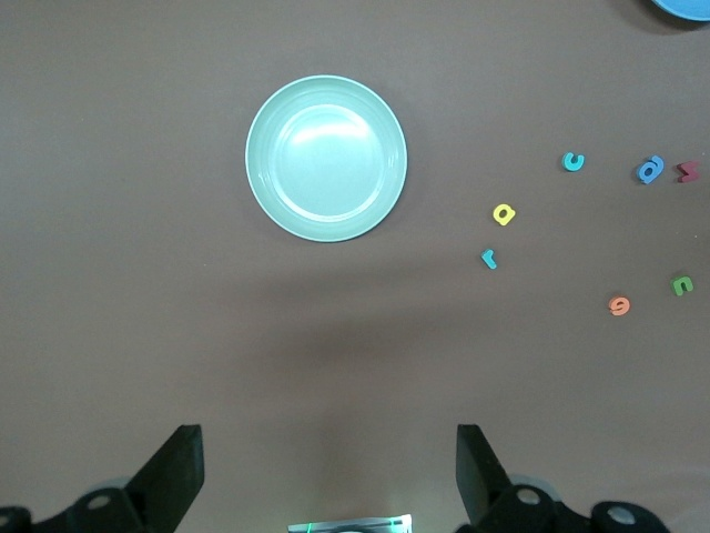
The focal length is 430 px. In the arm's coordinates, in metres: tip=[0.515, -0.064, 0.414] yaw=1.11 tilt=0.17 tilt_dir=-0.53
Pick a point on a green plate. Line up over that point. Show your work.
Green plate: pixel (326, 147)
Where the gripper would land: (353, 237)
Offset right in the picture ≈ -0.032 m
Offset up in the picture ≈ 0.116 m
Picture right, in the arm's axes = (cos(yaw), sin(yaw)) = (cos(1.11), sin(1.11)) = (0.445, 0.896)
Picture up, in the arm's axes = (-sin(yaw), cos(yaw)) = (-0.896, 0.445)
Move = offset right · picture right + offset up · picture up = -0.032 · (0.445, 0.896) + 0.116 · (-0.896, 0.445) = (-0.118, 0.023) m
Target = tip + move = (0.515, -0.064) + (-0.118, 0.023) = (0.397, -0.041) m
Length of the move = √((-0.118)² + 0.023²) = 0.120 m
Lined up before moving (within 0.02 m)? 0.120 ≥ 0.02, so no
